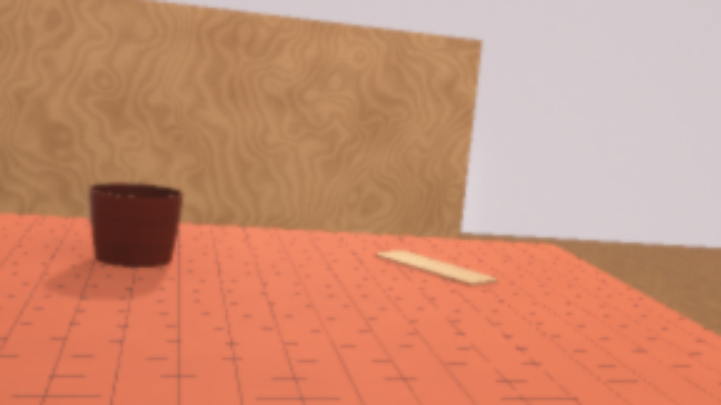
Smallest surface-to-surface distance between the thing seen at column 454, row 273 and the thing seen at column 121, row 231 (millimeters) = 168 millimetres
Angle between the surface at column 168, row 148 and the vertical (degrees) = 0 deg
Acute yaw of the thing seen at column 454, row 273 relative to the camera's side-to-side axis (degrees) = 48 deg
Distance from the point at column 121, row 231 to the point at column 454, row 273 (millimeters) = 252 millimetres
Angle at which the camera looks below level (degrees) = 8 deg
